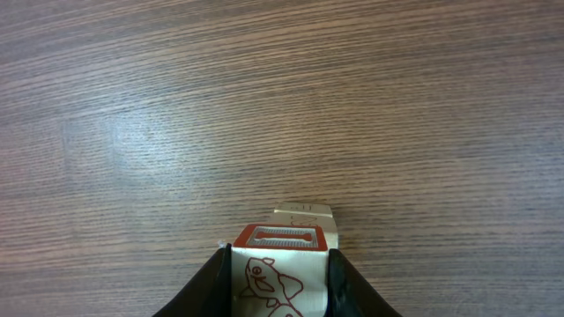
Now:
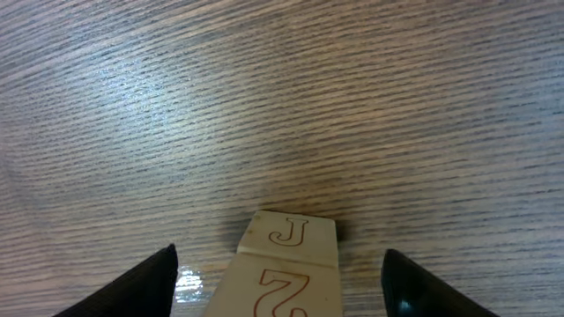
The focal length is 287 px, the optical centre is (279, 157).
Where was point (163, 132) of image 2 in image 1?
[232, 145]
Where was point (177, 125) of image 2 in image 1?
[242, 142]
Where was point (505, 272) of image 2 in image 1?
[437, 254]
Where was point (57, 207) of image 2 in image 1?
[145, 189]
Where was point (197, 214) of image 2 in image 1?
[245, 201]
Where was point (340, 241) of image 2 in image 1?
[336, 226]
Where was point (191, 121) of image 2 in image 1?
[251, 141]
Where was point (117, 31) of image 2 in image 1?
[217, 84]
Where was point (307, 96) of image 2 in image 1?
[324, 133]
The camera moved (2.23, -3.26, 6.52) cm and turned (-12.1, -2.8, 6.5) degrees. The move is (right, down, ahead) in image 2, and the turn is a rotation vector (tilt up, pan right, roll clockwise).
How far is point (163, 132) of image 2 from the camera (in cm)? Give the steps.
Match in image 1: (232, 145)
Lens distortion: small
With the camera's turn undone = (232, 145) rotated by (12.1, 2.8, -6.5) degrees = (241, 88)
Parallax in x = 241 − 163 = 78 px
Pixels from centre = 241 − 279 = -38 px
Depth = (focal length × move right − pixels from centre × move ahead) / parallax = (287 × 2.23 − (-38) × 6.52) / 78 = (640.01 − (-247.76)) / 78 = 887.77 / 78 = 11.4 cm
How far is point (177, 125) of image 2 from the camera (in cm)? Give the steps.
Match in image 1: (242, 142)
Lens distortion: small
With the camera's turn undone = (242, 142) rotated by (12.1, 2.8, -6.5) degrees = (250, 84)
Parallax in x = 250 − 177 = 73 px
Pixels from centre = 250 − 279 = -29 px
Depth = (focal length × move right − pixels from centre × move ahead) / parallax = (287 × 2.23 − (-29) × 6.52) / 73 = (640.01 − (-189.08)) / 73 = 829.09 / 73 = 11.4 cm
